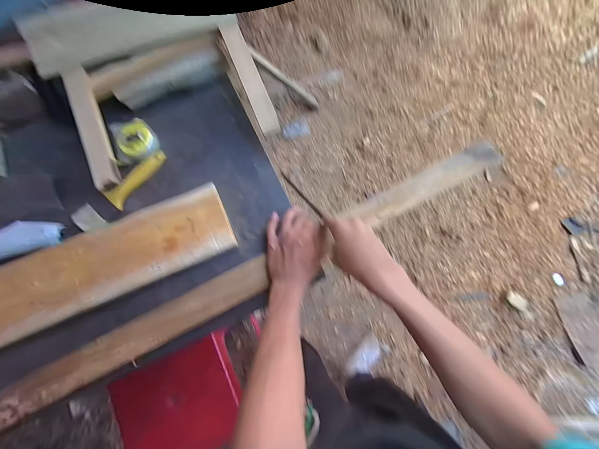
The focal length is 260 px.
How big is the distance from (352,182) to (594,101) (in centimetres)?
115.4

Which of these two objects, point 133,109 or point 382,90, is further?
point 382,90

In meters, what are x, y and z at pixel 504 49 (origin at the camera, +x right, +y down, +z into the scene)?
(0.987, -0.845, 1.265)

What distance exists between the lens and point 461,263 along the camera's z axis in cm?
106.8

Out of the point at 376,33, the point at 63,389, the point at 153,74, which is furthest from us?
the point at 376,33

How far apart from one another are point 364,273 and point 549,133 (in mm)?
1426

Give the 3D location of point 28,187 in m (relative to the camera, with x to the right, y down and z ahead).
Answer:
(-0.455, -0.062, 0.441)

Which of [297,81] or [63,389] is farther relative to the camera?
[297,81]

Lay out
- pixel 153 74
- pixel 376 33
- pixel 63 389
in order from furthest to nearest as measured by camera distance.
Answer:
1. pixel 376 33
2. pixel 153 74
3. pixel 63 389

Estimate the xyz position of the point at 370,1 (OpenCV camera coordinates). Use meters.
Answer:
(0.342, -1.078, 1.267)

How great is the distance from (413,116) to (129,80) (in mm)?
1137

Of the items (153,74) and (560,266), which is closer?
(153,74)

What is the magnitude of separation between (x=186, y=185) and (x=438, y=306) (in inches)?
40.63

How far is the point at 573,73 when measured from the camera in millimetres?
1232

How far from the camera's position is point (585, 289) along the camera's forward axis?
41.24 inches

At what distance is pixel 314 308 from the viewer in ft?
3.526

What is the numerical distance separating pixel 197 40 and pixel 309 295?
35.51 inches

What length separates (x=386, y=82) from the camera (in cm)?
123.7

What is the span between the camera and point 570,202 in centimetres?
110.2

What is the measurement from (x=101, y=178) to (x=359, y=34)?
4.425 feet

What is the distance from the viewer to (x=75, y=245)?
417mm

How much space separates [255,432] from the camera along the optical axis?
7.77 inches

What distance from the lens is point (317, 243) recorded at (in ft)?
1.293
